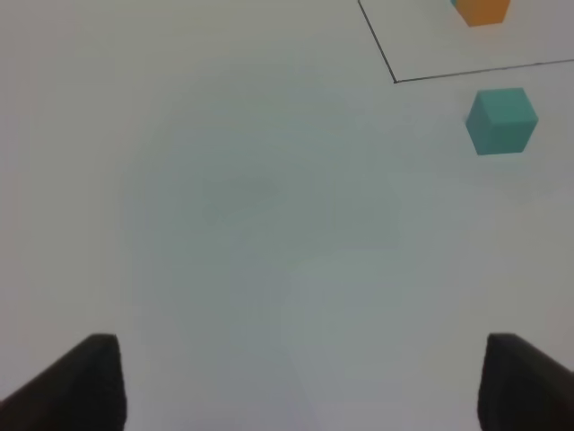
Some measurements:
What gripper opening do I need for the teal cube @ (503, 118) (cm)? 6.2
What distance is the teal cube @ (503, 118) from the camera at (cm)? 46.1
